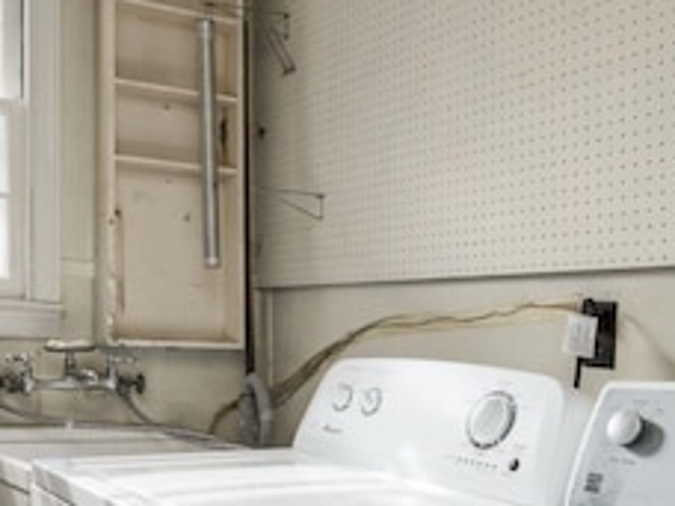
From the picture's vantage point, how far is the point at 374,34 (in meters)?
2.33

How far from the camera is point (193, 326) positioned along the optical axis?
253cm

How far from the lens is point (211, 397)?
2.57 m

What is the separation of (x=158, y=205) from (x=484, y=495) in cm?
149

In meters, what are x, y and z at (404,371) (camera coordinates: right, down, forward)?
(0.12, 0.23, 1.66)

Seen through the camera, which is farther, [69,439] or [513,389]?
[69,439]

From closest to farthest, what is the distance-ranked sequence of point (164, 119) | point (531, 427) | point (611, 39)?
point (531, 427)
point (611, 39)
point (164, 119)

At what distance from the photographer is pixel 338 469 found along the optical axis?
162 centimetres

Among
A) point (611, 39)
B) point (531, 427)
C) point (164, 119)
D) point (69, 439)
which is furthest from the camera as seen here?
point (164, 119)

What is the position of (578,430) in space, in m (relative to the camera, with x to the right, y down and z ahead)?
(0.35, 0.27, 1.34)

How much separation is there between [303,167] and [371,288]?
0.46 meters

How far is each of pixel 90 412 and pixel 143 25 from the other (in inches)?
43.6

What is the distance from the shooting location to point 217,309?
8.46 ft

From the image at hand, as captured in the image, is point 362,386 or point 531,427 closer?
point 531,427

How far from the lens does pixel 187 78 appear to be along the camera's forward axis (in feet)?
8.70

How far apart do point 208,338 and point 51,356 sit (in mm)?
454

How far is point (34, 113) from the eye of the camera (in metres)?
2.42

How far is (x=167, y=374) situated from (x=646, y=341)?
1370mm

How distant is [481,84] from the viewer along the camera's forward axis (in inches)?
78.4

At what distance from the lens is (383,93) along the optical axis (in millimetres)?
2280

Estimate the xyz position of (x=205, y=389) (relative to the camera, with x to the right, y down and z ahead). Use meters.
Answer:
(-0.39, 0.40, 2.57)

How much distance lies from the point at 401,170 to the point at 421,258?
23 cm

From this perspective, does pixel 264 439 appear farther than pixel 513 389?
Yes
